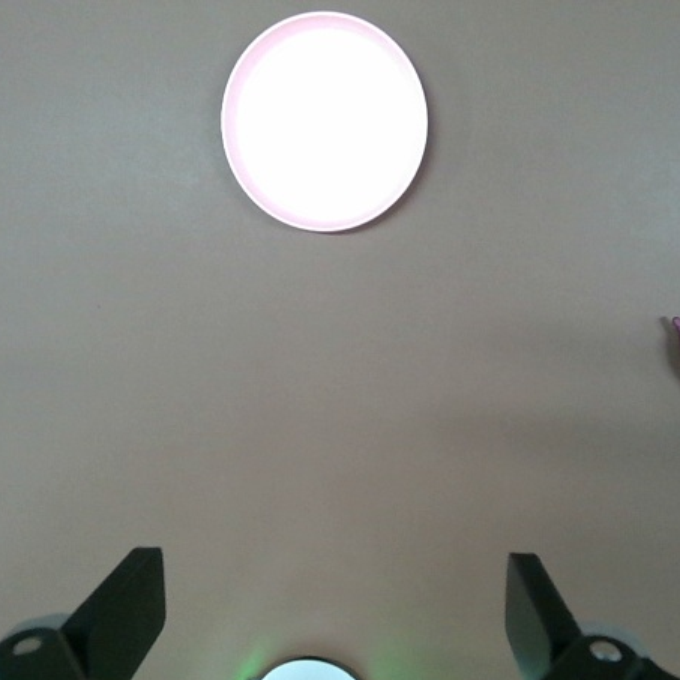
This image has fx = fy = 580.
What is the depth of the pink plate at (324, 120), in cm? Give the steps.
Actual size ≈ 19.8 cm
Opposite edges: (221, 122), (427, 122)
Apparent size = 427 - 221 = 206 px
Distance from the camera = focal length * actual size / apparent size = 580 * 19.8 / 206 = 55.7 cm
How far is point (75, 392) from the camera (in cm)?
64.4
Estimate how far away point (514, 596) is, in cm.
14.3
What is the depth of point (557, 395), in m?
0.620
